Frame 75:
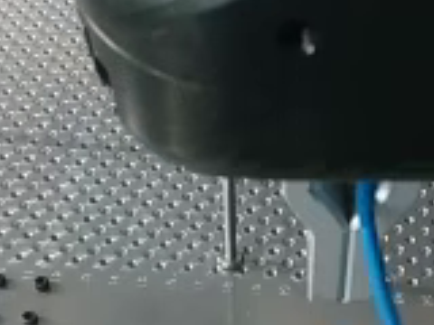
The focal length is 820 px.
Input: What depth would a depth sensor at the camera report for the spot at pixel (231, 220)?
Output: 0.557 m
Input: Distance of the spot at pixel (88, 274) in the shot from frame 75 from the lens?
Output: 0.585 m
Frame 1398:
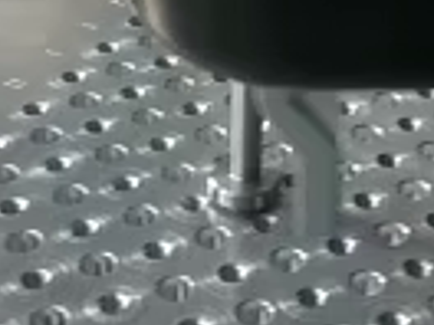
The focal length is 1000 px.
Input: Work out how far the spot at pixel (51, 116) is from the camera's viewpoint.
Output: 0.290 m
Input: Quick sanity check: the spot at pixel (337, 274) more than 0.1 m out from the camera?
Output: yes
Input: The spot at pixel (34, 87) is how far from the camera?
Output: 0.303 m
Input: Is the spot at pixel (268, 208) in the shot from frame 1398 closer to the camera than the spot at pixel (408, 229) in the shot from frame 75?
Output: yes
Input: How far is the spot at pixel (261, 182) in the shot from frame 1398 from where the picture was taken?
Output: 0.257 m
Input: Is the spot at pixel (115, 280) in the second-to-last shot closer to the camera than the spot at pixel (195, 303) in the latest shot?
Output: no
